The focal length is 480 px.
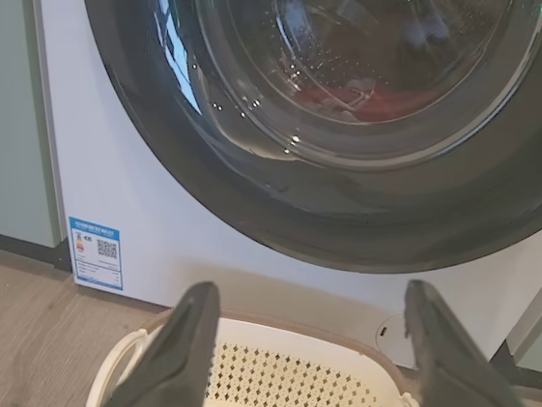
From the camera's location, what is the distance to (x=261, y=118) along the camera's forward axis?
50.6 cm

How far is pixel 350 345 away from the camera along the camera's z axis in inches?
20.48

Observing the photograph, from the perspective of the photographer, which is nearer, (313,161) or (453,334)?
(453,334)

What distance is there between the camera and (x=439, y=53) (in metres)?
0.431

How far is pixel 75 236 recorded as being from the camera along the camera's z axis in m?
0.655

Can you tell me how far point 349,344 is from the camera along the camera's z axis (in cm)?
51.9

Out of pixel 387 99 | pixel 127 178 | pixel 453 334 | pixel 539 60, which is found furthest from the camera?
pixel 127 178

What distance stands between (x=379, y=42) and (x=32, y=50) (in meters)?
0.353

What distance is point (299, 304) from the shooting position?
628 millimetres

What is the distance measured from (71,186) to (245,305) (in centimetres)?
26.5

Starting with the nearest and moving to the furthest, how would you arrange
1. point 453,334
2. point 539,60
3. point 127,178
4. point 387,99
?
point 453,334, point 539,60, point 387,99, point 127,178

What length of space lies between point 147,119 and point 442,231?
317 millimetres

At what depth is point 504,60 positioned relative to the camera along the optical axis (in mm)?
401

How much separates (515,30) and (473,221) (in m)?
0.175

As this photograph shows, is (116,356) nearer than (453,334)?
No

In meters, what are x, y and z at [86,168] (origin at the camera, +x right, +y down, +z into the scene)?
(-0.214, -0.039, 0.587)

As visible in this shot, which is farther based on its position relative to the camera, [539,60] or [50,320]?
[50,320]

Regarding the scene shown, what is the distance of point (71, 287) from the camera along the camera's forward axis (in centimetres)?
74.3

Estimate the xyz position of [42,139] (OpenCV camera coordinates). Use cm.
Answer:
(-26.1, -7.2, 58.4)

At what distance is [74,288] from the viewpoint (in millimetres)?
740

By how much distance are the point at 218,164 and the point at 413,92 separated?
0.211 m

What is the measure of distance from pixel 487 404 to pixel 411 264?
0.402 metres

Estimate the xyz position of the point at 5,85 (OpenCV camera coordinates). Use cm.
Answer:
(-28.6, -12.7, 55.5)
